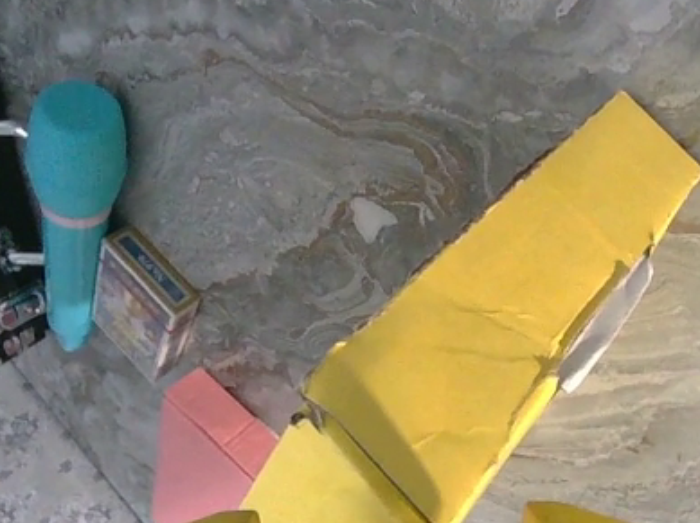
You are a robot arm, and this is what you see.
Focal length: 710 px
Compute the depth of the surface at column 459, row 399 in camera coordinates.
107 mm
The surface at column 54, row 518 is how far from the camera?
686 mm
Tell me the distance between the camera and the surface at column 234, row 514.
88 mm
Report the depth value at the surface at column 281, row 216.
305 mm
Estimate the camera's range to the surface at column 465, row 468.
102 mm
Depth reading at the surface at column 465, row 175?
232 mm
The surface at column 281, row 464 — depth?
116 mm
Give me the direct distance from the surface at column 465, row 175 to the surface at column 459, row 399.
137 mm
